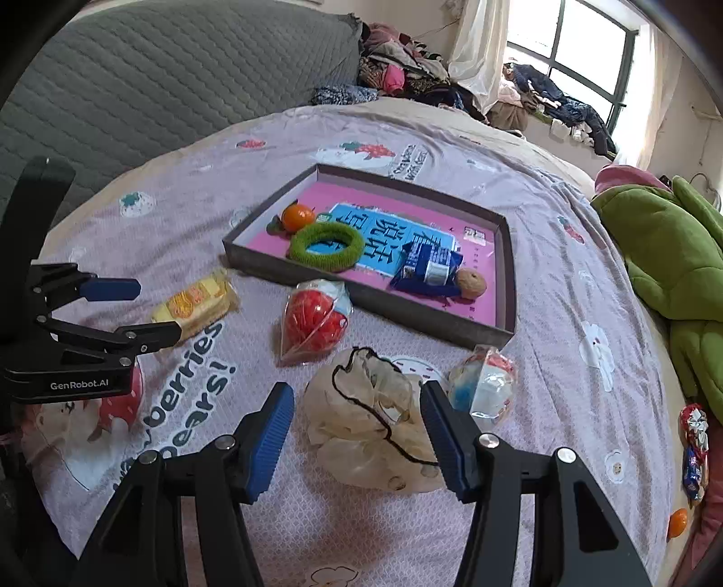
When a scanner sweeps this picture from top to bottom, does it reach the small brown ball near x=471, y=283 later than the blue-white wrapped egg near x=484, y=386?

no

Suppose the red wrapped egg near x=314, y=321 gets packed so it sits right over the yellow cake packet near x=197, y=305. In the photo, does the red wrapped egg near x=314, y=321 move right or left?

left

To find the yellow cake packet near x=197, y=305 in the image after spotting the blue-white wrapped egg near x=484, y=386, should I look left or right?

left

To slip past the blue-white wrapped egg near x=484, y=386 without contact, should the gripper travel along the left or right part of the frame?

left

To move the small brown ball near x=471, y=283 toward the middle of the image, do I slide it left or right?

left

